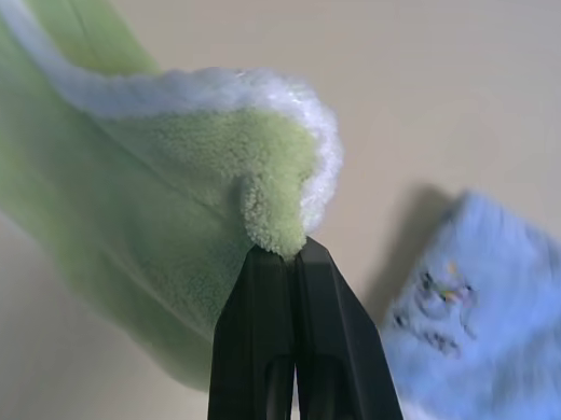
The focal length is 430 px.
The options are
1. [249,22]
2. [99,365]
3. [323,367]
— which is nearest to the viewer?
[323,367]

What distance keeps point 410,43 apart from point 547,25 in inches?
4.77

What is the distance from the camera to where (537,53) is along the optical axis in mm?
353

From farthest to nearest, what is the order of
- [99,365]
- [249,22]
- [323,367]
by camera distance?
1. [249,22]
2. [99,365]
3. [323,367]

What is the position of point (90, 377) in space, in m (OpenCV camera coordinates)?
(-0.111, 0.098, 0.235)

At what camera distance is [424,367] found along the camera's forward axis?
10.06 inches

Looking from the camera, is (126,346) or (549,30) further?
(549,30)

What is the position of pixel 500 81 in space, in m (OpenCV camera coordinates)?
(0.172, -0.101, 0.344)

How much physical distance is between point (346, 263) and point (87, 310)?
0.174 metres

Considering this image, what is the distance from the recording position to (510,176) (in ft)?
1.095

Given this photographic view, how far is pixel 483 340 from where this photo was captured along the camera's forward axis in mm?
265

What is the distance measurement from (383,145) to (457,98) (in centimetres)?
7.3

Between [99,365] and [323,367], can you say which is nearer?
[323,367]

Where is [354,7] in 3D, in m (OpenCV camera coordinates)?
(0.059, -0.164, 0.347)

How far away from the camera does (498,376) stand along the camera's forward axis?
25.9 cm

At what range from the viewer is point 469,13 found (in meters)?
0.360

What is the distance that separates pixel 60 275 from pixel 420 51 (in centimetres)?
31.2

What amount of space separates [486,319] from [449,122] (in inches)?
5.99

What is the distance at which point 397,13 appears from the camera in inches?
13.80

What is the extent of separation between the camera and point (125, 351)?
0.249 m

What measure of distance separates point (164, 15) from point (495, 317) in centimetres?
31.6

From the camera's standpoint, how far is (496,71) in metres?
0.346

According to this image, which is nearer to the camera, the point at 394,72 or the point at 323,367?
the point at 323,367
